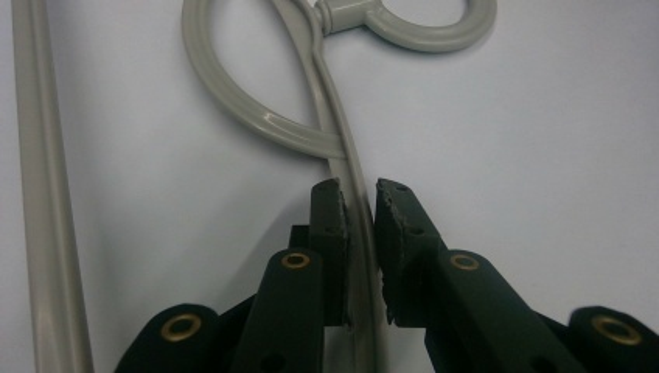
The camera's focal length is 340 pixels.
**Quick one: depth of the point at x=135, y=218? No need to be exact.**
121 millimeters

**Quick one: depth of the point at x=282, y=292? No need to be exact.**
61 millimeters

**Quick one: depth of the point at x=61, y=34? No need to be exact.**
141 millimeters

